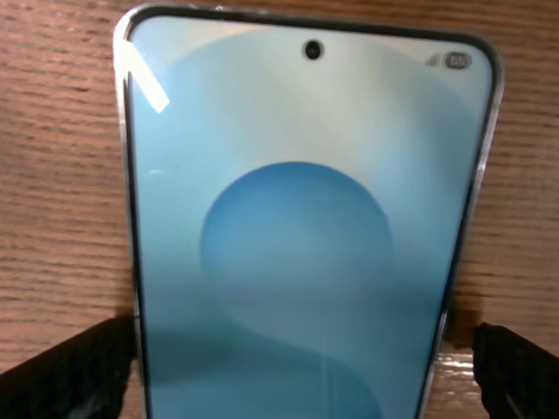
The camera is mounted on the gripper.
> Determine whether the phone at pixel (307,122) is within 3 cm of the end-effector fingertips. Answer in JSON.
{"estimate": false}
